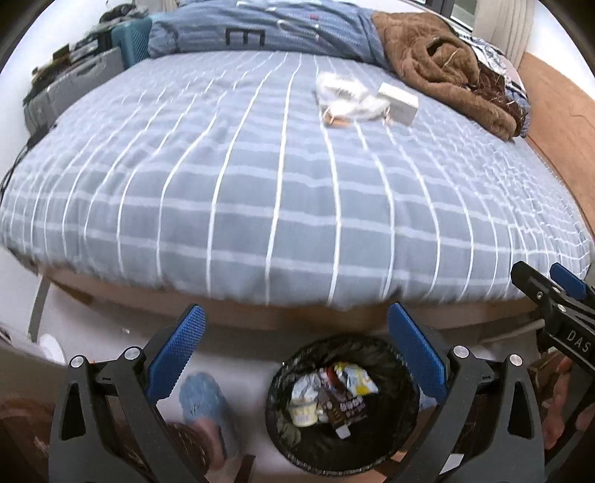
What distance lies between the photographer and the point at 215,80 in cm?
33.8

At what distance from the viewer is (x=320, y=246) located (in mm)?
169

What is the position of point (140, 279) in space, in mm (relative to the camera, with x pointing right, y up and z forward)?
(-148, -34, 180)

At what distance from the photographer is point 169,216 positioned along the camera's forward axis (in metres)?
0.167

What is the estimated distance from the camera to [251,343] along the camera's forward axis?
58.8 centimetres

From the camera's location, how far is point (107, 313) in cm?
56.5

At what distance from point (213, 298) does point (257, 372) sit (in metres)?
0.470

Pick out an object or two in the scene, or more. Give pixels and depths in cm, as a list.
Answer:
- yellow-and-white packet [355,376]: 41.1 cm
- bed [282,207]: 17.5 cm
- small yoghurt cup [304,408]: 44.4 cm
- dark snack wrapper [348,406]: 41.8 cm

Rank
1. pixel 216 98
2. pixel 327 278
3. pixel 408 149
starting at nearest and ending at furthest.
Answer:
pixel 327 278 < pixel 408 149 < pixel 216 98

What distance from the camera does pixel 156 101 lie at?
286 millimetres

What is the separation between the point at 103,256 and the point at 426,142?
44.1 centimetres

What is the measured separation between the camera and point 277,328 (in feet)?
1.171

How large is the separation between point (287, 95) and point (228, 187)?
0.229m

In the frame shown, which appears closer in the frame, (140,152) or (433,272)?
(433,272)

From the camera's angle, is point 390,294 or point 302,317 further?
point 302,317

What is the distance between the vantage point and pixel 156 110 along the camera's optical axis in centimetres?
25.1

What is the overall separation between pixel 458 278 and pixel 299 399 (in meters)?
0.465

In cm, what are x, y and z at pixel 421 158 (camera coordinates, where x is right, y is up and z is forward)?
(15.7, 10.7, 24.1)
